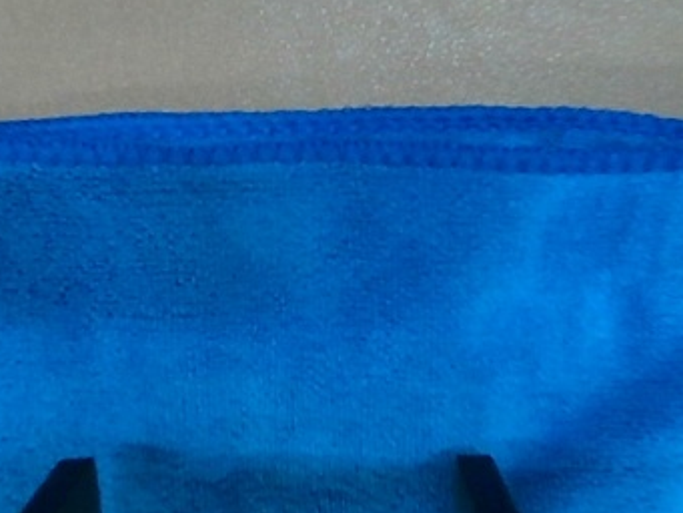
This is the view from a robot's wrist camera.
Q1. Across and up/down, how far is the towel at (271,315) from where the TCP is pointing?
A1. left by 0.0 cm and up by 3.9 cm

